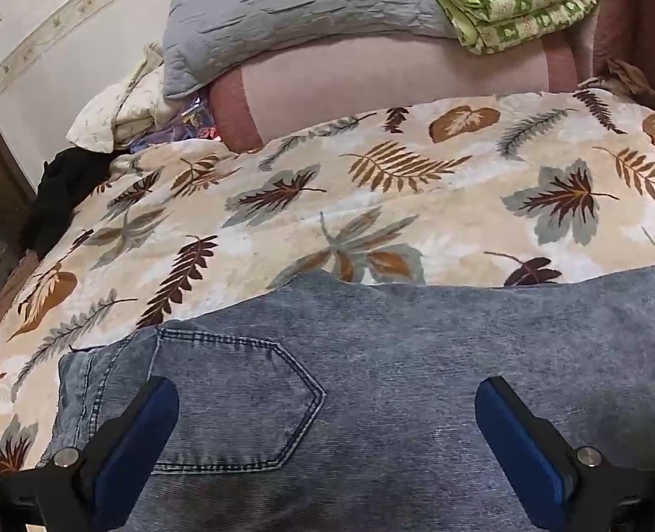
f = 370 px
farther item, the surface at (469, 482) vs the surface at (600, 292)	The surface at (600, 292).
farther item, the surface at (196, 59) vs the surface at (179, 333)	The surface at (196, 59).
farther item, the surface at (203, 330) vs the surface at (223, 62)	The surface at (223, 62).
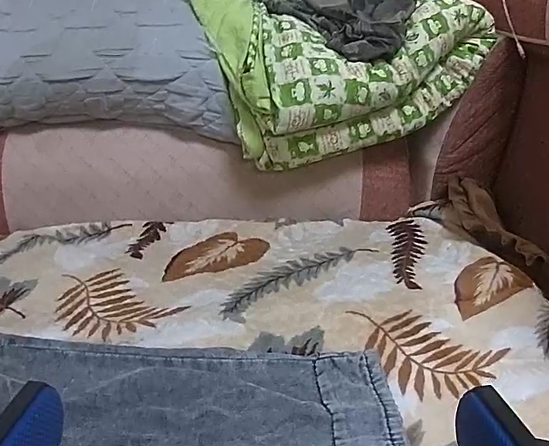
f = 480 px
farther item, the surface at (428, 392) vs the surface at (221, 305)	The surface at (221, 305).
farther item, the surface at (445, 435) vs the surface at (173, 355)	The surface at (173, 355).
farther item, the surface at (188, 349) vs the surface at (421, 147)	The surface at (421, 147).
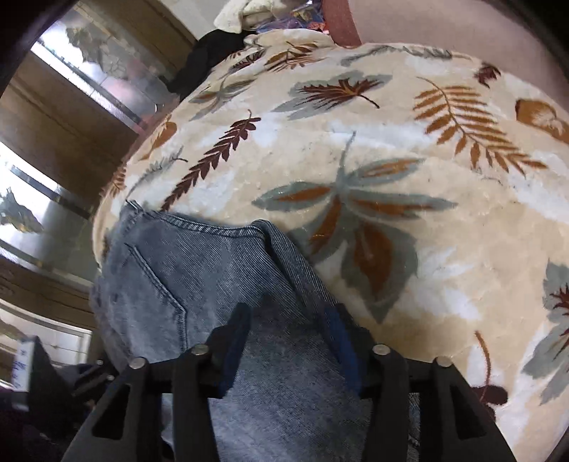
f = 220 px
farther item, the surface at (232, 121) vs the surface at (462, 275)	The surface at (232, 121).
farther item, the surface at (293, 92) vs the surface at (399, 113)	The surface at (293, 92).
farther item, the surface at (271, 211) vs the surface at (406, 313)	The surface at (271, 211).
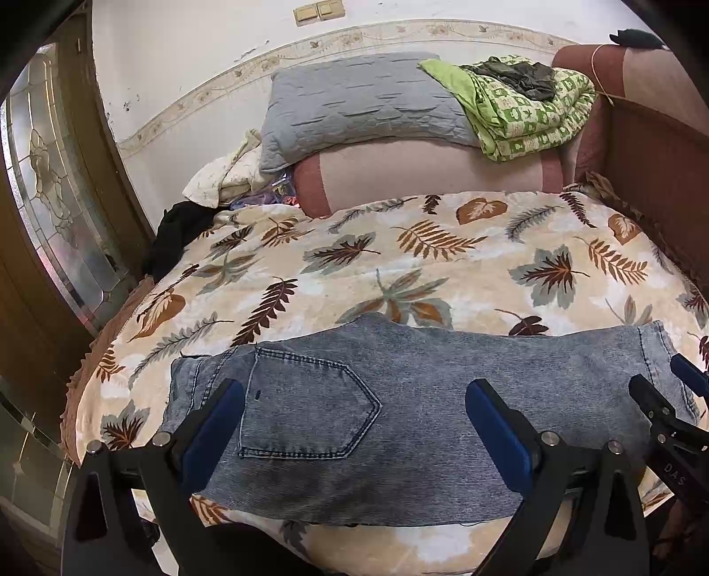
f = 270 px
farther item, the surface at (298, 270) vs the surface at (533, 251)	The surface at (298, 270).
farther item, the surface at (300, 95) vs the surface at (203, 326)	The surface at (300, 95).
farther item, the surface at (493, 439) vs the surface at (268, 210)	The surface at (268, 210).
